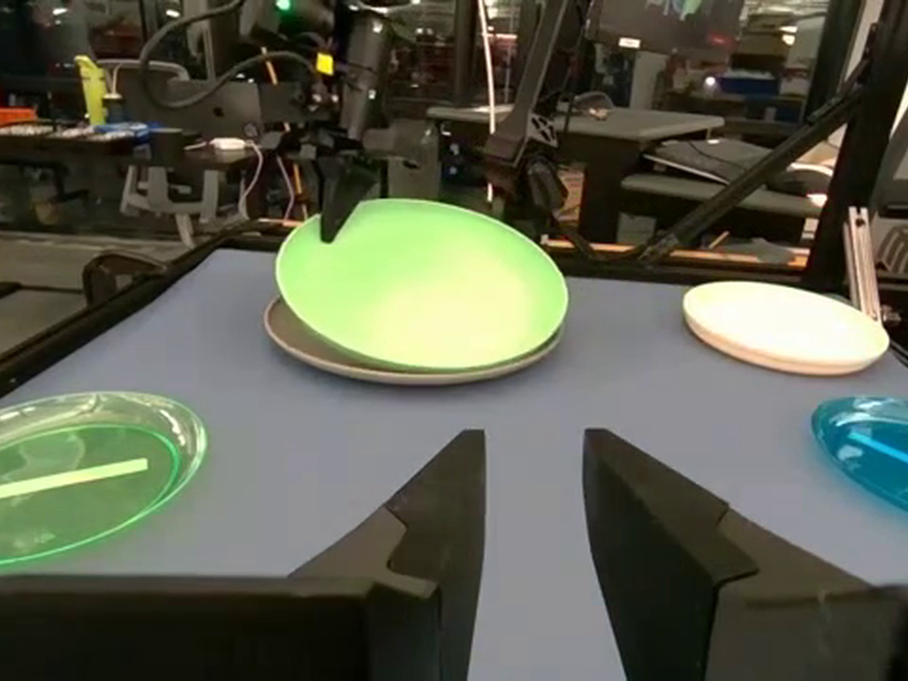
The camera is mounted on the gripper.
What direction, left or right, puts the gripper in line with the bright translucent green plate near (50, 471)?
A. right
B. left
B
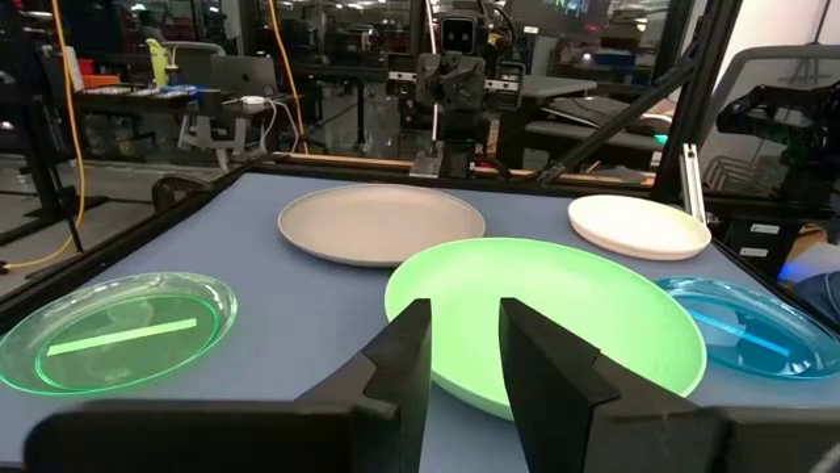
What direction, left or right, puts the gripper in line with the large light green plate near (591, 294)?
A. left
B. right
B
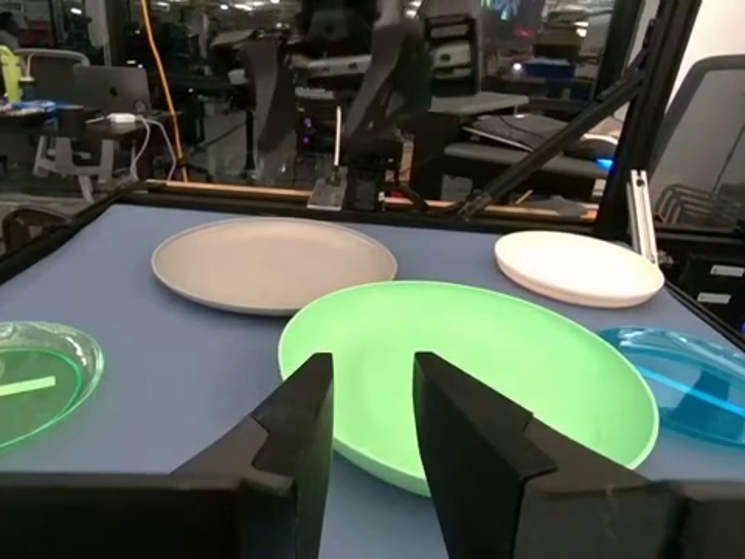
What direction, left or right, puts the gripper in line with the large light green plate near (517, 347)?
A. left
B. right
B
